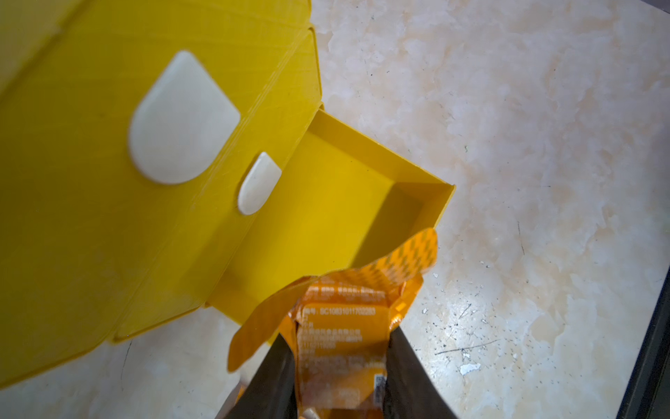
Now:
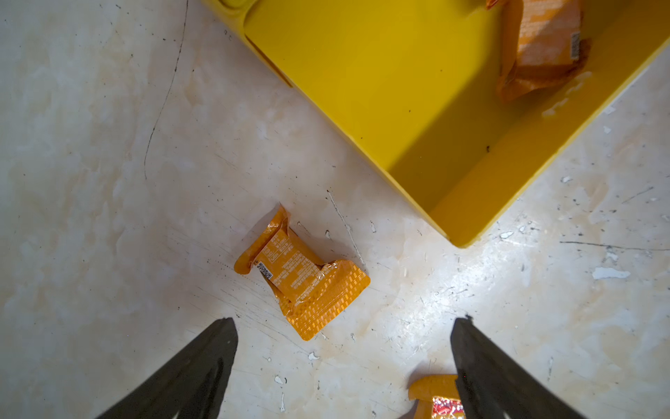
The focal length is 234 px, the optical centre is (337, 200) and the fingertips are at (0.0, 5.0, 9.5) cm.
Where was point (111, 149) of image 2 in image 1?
[89, 371]
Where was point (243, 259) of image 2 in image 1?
out of view
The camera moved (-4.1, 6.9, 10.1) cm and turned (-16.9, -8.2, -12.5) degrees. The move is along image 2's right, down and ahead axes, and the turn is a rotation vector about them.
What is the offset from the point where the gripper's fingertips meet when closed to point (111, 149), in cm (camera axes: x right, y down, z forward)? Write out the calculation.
Same point in image 1: (89, 371)
Lens distortion: small, but non-square pixels can throw off triangulation
Depth ≈ 19.6 cm
Right of the camera ≈ -19.0 cm
Down from the camera ≈ -4.0 cm
Offset = (right, down, depth) - fingertips = (-19.0, -4.0, 19.6) - (0.0, 5.0, 9.5) = (-19.0, -9.0, 10.1) cm
Between the fingers? no
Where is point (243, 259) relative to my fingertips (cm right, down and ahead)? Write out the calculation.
Same point in image 1: out of view, so can't triangulate
Depth ≈ 16.8 cm
Right of the camera ≈ -6.8 cm
Down from the camera ≈ 3.9 cm
Offset = (right, down, depth) - fingertips = (-6.8, 3.9, 16.8) - (0.0, 5.0, 9.5) = (-6.8, -1.1, 7.3) cm
Between the fingers? no
